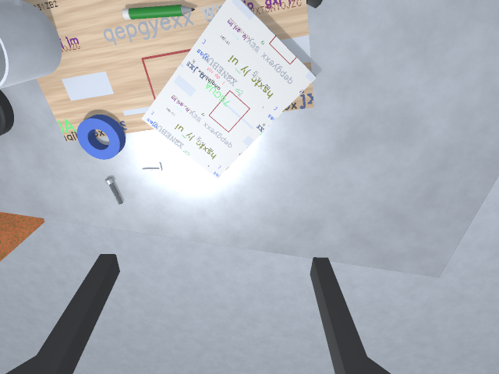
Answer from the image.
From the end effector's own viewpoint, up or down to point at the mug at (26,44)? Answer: Up.
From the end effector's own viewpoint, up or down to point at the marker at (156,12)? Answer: Up.
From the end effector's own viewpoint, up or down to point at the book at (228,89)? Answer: Up.
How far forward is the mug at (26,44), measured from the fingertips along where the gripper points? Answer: 0.277 m.
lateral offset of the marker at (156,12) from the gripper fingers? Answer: 0.087 m to the left.
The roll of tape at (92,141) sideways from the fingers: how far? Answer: 0.210 m to the left.
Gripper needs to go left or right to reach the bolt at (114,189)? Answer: Left.
